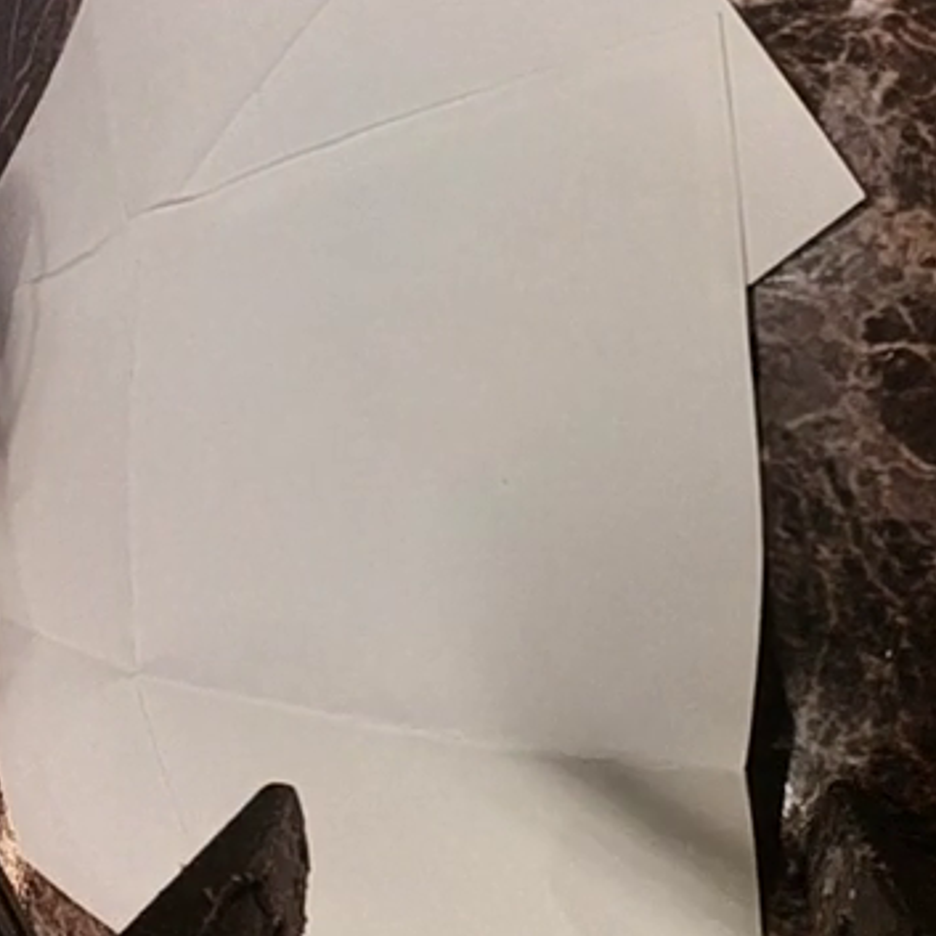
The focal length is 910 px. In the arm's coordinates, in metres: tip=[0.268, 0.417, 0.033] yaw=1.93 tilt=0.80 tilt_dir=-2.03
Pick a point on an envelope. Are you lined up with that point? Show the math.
Envelope: pixel (412, 168)
Spot straight below the gripper: (646, 784)
Offset right in the picture ≈ -0.041 m
Offset up in the picture ≈ 0.089 m
Picture right, in the arm's axes = (cos(yaw), sin(yaw)) = (cos(1.93), sin(1.93)) = (-0.352, 0.936)
Picture up, in the arm's axes = (-sin(yaw), cos(yaw)) = (-0.936, -0.352)
Move = offset right * picture right + offset up * picture up = -0.041 * (-0.352, 0.936) + 0.089 * (-0.936, -0.352) = (-0.069, -0.070) m
Goal = tip + move = (0.268, 0.417) + (-0.069, -0.070) = (0.199, 0.347) m
Length of the move = sqrt((-0.069)^2 + (-0.070)^2) = 0.098 m
Lined up (within 0.02 m)? 0.098 >= 0.02, so no
